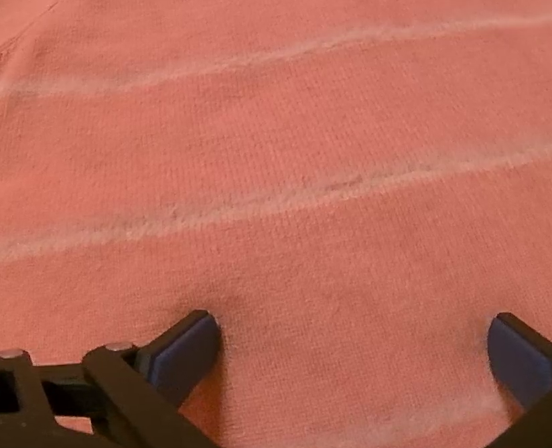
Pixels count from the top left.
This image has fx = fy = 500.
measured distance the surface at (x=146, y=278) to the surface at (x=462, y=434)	11.2 cm
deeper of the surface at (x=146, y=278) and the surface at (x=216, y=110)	the surface at (x=216, y=110)
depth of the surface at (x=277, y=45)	22.5 cm
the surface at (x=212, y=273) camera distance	16.4 cm
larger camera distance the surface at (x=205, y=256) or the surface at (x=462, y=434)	the surface at (x=205, y=256)
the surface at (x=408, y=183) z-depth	17.7 cm
